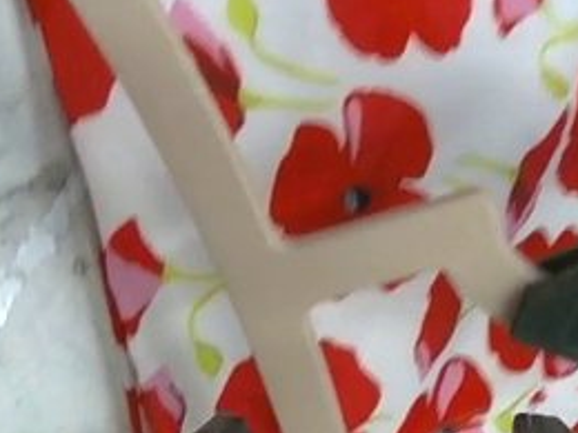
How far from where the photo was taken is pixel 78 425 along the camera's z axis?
10.74 inches

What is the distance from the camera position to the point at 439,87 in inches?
12.33

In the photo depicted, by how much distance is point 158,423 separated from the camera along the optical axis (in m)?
0.271

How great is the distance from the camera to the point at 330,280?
0.774ft

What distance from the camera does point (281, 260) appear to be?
0.779 feet

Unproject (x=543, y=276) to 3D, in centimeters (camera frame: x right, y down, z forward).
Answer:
(6.1, 1.4, 22.4)

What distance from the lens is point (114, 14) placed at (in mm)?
241

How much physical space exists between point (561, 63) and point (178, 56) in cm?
16.1

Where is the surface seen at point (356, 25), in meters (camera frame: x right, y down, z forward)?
(0.022, -0.058, 0.301)

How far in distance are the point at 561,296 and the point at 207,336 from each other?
106 mm

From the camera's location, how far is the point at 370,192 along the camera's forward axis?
300 mm

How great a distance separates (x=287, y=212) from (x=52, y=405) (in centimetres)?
8.4

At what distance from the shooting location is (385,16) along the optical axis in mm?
307

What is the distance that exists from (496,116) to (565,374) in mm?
115

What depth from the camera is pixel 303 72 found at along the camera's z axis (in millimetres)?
288

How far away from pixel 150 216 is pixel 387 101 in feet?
0.279

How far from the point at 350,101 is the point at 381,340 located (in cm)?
7.7

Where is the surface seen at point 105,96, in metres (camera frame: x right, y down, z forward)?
(-0.045, -0.030, 0.256)
